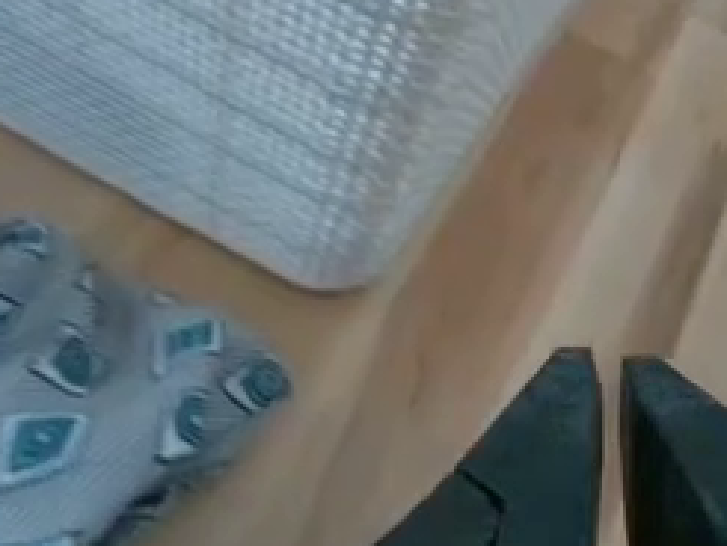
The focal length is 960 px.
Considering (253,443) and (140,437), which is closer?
(140,437)

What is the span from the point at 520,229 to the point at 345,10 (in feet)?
0.470

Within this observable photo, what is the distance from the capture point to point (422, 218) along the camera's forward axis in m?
0.319

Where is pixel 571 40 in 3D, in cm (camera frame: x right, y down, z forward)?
(8.5, -9.5, 38.2)

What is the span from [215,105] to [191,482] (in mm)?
97

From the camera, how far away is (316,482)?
266 mm

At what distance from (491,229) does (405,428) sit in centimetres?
7.9

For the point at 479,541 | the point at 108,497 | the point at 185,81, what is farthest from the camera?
the point at 185,81

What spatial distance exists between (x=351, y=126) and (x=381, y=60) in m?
0.025

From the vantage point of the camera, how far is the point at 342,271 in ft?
0.937

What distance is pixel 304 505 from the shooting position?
0.262m

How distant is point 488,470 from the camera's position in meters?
0.076

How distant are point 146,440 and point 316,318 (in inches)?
3.60

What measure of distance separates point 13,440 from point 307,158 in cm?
9.0

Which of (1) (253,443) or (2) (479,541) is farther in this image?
(1) (253,443)

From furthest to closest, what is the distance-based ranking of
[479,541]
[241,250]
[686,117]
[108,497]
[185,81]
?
[686,117] > [241,250] > [185,81] > [108,497] > [479,541]

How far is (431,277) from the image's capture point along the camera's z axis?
0.308m

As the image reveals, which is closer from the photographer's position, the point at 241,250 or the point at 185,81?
the point at 185,81

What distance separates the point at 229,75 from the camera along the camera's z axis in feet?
0.767

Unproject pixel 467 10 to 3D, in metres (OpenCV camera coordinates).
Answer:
(0.021, -0.052, 0.190)

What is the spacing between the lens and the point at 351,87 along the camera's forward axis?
0.214 meters

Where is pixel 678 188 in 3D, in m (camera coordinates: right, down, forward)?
(0.117, -0.031, 0.345)

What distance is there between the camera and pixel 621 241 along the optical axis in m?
0.327
